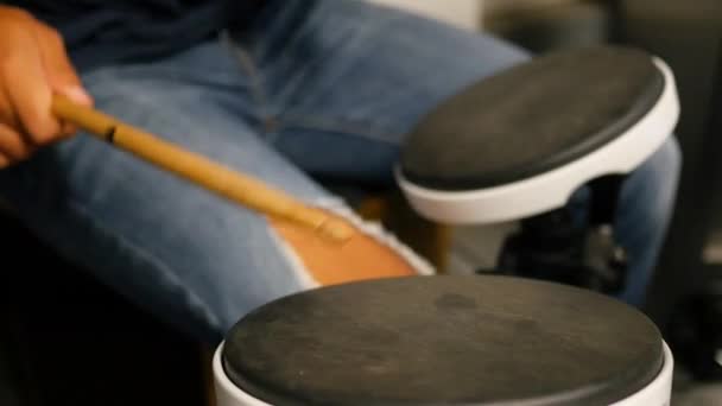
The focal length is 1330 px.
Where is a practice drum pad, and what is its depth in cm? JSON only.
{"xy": [537, 134], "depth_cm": 93.1}
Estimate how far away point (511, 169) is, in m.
0.906
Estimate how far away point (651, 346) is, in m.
0.713
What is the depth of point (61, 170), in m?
1.029
